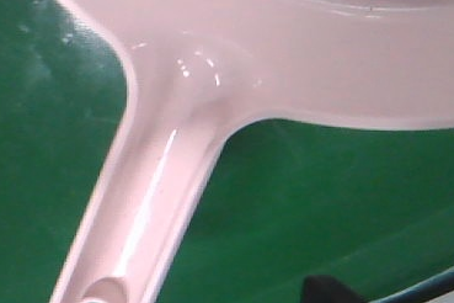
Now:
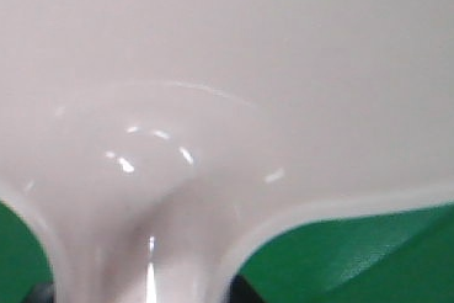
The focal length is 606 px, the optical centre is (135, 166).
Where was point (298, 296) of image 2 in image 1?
[280, 228]
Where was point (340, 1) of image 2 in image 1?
out of view
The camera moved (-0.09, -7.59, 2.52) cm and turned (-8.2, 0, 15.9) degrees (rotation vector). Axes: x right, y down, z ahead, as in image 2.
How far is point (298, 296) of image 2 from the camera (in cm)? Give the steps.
Same point in image 1: (280, 228)
Lens distortion: small
With the camera's turn undone = (280, 228) rotated by (8.2, 0, -15.9) degrees = (280, 100)
Disparity in y = 100 - 296 = -196 px
Pixels from centre = 100 - 166 = -66 px
Depth = (focal length * move down - pixels from centre * move ahead) / disparity = (606 * (-7.59) - (-66) * 2.52) / (-196) = (-4599.54 - (-166.32)) / (-196) = -4433.22 / (-196) = 22.6 cm
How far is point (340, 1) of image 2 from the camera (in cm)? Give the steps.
Same point in image 1: out of view, so can't triangulate
Estimated depth ~ 11.6 cm
